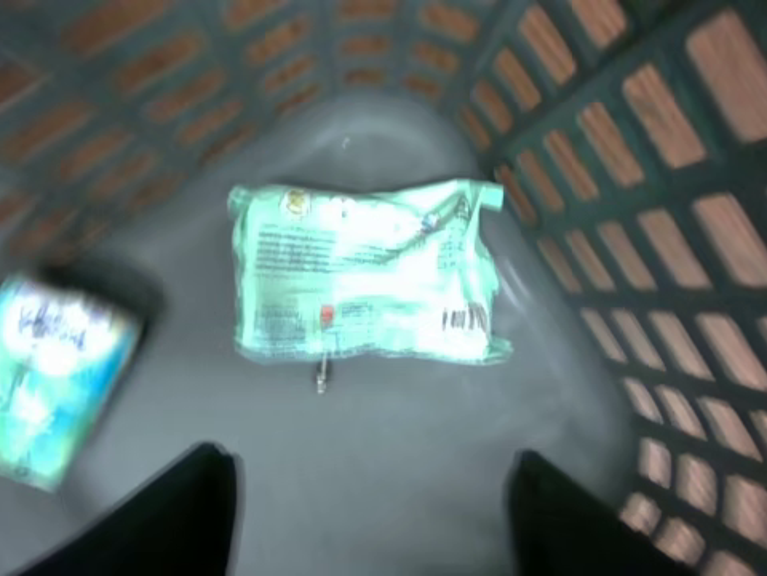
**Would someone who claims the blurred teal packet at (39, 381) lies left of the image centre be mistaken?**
No.

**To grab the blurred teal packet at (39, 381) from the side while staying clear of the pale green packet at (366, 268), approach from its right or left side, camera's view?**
Left.

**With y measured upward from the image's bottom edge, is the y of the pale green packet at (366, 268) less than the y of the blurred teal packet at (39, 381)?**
No.

